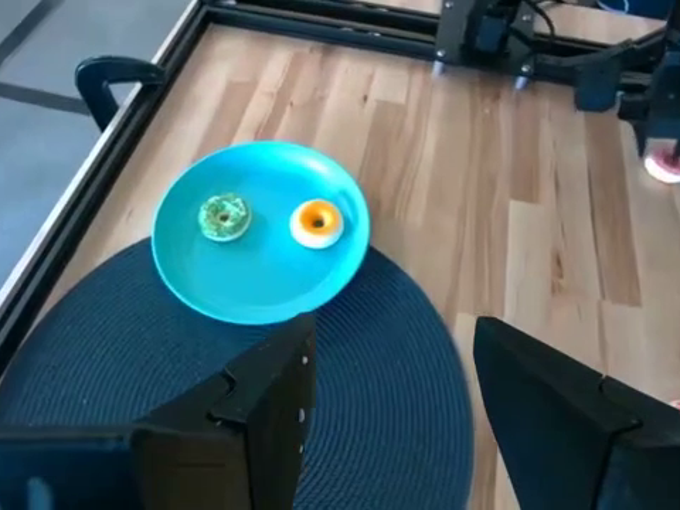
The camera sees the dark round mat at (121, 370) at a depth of 394 millimeters.
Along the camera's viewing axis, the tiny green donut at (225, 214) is 452 millimeters out.
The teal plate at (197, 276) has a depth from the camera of 438 millimeters.
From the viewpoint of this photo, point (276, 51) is 618 millimeters away.
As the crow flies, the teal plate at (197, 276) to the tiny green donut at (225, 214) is 66 millimeters.
